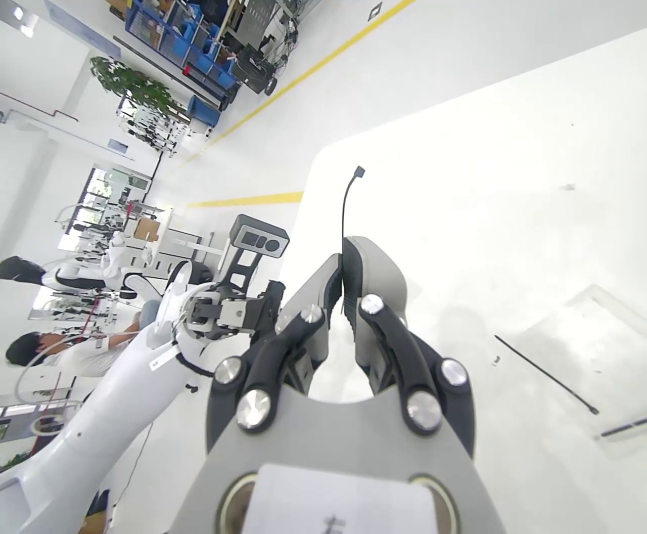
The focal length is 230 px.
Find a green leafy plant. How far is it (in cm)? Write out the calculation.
Pixel: (115, 77)
Edges: (128, 97), (139, 71)
Apparent size = √((139 − 128)² + (97 − 71)²) = 28 px
Real size ≈ 51.2 cm
Depth = focal length × real size / apparent size = 230 × 51.2 / 28 = 420.6 cm
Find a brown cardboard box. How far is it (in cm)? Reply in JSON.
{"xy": [147, 228], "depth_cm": 241.0}
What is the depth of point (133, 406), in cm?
29.0
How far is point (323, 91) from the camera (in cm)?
223.5
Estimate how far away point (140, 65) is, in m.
3.890
